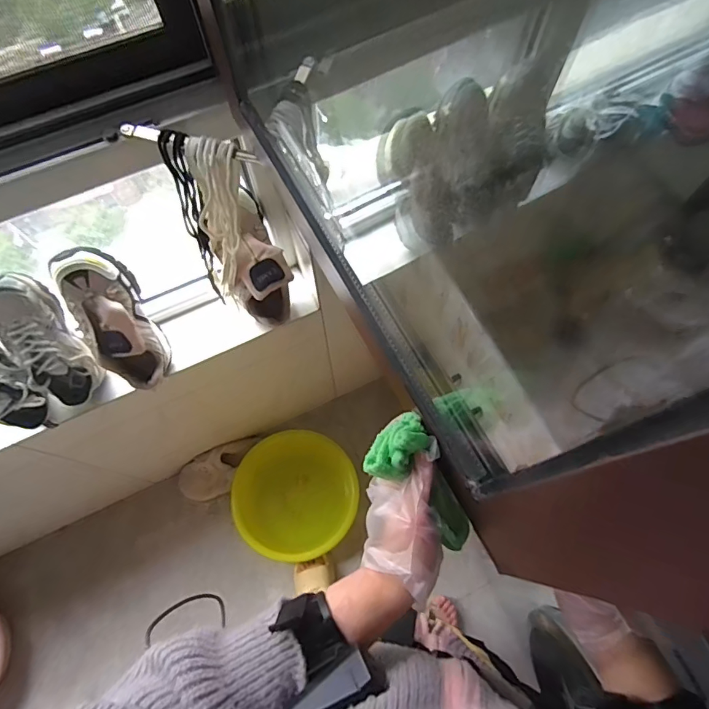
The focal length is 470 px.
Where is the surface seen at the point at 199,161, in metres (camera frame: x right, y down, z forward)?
(-0.184, -0.229, 0.566)

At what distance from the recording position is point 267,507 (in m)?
1.356

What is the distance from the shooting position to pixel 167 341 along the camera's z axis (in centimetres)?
89.0

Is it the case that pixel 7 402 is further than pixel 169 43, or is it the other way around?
pixel 7 402

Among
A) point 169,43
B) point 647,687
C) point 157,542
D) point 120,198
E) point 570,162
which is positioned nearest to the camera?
point 647,687

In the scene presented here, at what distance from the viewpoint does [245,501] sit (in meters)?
1.343

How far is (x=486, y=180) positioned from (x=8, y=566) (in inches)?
63.01

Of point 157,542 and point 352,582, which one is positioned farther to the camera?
point 157,542

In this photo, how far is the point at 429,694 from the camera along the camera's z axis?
12.79 inches

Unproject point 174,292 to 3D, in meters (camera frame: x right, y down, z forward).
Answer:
(-0.347, -0.119, 0.918)

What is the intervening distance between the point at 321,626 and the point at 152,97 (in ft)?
2.071

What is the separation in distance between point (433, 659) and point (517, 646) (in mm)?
1043

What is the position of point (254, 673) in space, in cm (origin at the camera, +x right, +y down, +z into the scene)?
(-7.1, 22.7, 33.1)

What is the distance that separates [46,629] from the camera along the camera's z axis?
53.51 inches

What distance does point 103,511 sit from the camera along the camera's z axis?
143.0 centimetres

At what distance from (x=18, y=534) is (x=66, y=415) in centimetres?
72.3

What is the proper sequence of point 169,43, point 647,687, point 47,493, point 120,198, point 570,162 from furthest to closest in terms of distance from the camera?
point 47,493 > point 570,162 > point 120,198 > point 169,43 > point 647,687

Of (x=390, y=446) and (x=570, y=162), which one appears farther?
(x=570, y=162)

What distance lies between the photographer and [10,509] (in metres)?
1.244

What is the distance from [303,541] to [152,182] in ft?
3.303

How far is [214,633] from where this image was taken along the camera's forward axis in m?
0.363

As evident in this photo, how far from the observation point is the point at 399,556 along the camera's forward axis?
352mm

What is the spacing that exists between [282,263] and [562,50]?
0.609 meters
